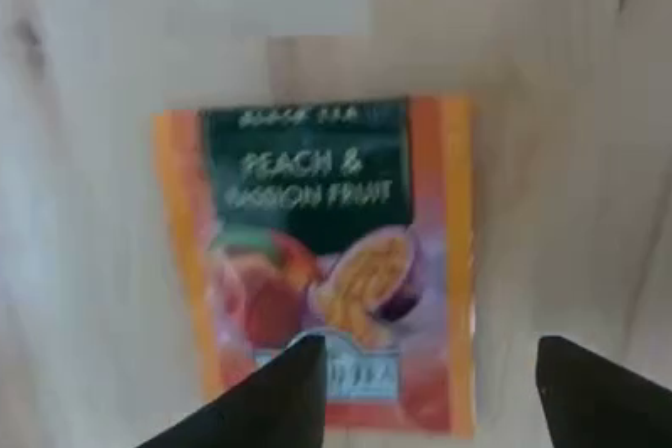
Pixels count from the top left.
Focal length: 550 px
The peach sachet at (314, 253) lies ahead of the gripper tips, along the gripper axis, by 1 centimetre.
The up/down offset of the peach sachet at (314, 253) from the tool axis, in the tool frame, is 2 centimetres up.
